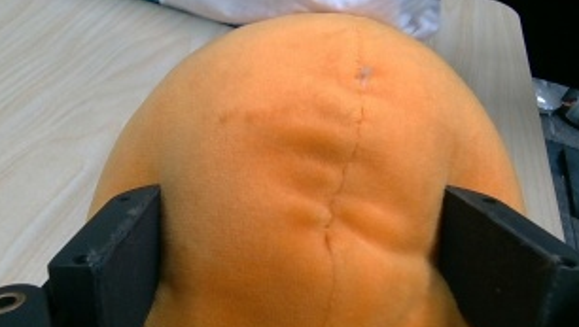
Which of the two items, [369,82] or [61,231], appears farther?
[61,231]

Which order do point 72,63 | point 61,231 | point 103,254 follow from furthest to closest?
point 72,63
point 61,231
point 103,254

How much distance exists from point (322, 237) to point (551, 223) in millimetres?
180

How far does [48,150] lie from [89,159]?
21 millimetres

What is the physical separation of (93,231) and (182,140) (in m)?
0.03

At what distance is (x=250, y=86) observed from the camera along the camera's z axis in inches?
3.61

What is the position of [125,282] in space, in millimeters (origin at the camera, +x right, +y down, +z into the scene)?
(-29, 21, 70)

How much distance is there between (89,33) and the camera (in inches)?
10.28

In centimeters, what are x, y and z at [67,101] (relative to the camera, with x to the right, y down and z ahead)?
(-12.0, -3.4, 21.5)

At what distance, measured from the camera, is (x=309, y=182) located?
0.282ft

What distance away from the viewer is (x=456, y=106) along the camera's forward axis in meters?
0.10

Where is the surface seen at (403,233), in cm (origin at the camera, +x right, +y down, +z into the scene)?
(2.4, 1.5, 8.8)

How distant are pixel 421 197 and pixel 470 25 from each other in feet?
1.04

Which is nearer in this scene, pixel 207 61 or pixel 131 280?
pixel 131 280

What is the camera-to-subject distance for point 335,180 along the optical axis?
8.7 cm

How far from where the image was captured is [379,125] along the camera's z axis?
0.09 meters

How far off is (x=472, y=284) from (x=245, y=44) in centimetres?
7.3

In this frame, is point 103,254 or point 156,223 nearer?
point 103,254

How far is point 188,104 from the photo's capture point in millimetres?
95

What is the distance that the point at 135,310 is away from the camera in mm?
75

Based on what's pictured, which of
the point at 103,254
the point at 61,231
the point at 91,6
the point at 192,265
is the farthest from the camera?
the point at 91,6

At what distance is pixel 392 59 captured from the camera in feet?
0.33
